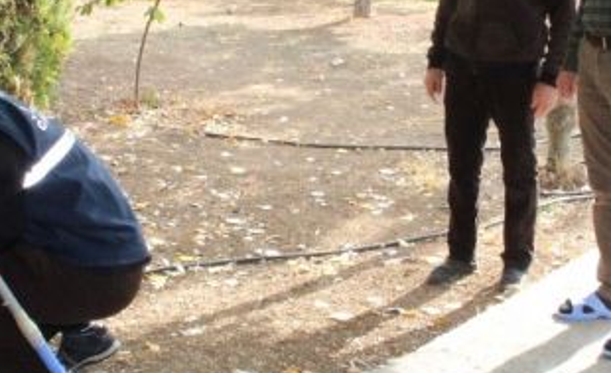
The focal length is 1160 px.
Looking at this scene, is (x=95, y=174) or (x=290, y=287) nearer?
(x=95, y=174)

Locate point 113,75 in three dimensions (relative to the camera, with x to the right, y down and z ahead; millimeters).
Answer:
(-1906, -1095, 11452)

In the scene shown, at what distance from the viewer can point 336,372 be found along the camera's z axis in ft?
14.7

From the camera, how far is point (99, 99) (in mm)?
10200

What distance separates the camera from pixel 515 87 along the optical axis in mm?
4935

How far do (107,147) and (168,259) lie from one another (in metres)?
2.63

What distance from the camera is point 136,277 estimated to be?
377 cm

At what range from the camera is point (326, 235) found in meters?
6.28

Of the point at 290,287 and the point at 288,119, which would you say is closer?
the point at 290,287

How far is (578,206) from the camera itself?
6822mm

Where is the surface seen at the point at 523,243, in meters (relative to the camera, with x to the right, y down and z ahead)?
(0.98, 0.25, 5.24)

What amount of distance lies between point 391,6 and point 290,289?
15108 millimetres

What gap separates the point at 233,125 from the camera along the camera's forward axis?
950 cm

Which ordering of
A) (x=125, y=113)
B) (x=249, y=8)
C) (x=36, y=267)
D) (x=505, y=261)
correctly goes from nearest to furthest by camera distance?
(x=36, y=267), (x=505, y=261), (x=125, y=113), (x=249, y=8)

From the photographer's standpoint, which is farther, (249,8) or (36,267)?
(249,8)

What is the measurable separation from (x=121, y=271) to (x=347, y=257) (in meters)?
2.35

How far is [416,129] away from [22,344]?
6.29 metres

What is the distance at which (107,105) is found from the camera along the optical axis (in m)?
9.94

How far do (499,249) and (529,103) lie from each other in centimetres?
119

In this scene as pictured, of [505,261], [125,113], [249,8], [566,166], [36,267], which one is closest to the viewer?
[36,267]

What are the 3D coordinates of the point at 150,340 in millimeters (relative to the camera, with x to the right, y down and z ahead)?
(-601, 594, 4559)

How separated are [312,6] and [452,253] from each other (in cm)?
1470

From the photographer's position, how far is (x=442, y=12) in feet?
16.9
